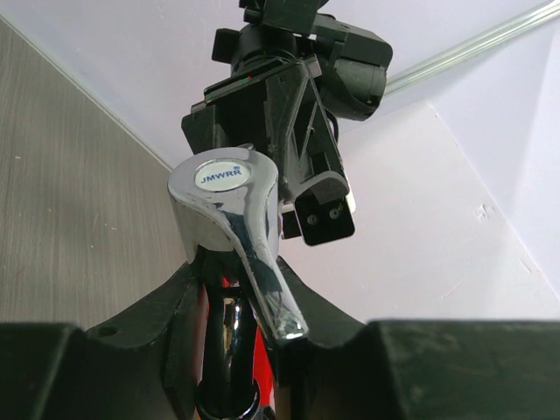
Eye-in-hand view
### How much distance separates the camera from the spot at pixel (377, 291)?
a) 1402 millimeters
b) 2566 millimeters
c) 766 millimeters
c) 766 millimeters

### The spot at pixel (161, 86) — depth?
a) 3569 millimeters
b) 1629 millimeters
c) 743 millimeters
c) 743 millimeters

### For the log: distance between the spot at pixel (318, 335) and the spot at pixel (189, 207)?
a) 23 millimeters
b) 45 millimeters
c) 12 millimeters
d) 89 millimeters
b) 45 millimeters

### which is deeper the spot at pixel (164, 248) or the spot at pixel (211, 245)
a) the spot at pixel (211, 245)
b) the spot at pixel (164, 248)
b) the spot at pixel (164, 248)

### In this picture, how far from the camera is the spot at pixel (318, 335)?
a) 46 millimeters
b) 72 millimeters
b) 72 millimeters

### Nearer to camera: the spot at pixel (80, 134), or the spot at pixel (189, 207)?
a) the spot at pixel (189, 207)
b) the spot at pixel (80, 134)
a) the spot at pixel (189, 207)

